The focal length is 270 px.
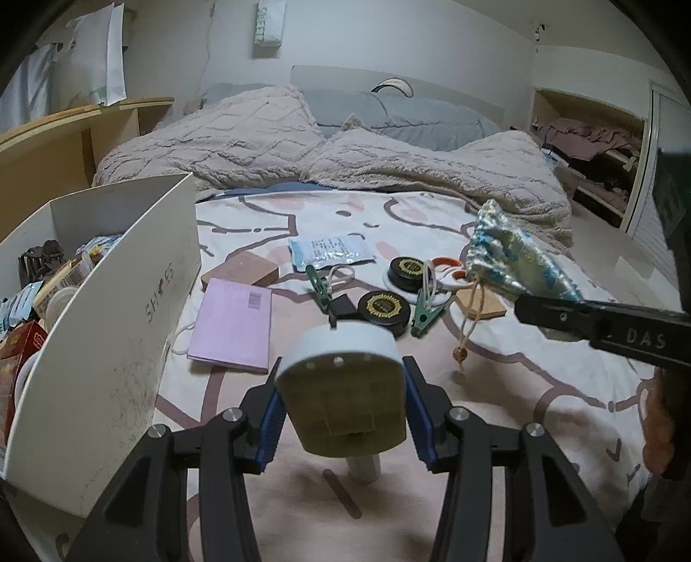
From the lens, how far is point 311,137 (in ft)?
2.126

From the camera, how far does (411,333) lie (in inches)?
9.14

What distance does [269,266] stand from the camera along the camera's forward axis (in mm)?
287

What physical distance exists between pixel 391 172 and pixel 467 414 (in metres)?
0.528

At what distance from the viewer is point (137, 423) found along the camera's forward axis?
121mm

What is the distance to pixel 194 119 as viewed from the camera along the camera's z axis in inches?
20.26

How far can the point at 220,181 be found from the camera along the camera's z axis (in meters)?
0.492

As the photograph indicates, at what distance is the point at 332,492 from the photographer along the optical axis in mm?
124

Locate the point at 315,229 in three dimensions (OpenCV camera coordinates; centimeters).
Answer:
(-4.1, -10.0, 38.5)

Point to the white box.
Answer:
(108, 294)

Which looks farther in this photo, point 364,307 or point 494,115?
point 494,115

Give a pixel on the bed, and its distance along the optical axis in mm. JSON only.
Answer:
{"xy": [540, 368], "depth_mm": 196}

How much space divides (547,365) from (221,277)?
0.350 metres

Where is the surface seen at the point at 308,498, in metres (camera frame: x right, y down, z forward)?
(-0.020, 0.116, 0.120)

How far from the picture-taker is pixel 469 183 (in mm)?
468

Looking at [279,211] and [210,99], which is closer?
[279,211]

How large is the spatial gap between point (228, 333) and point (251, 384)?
0.047 m

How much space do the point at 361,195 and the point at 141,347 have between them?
41.9cm

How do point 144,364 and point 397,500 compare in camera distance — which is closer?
point 397,500
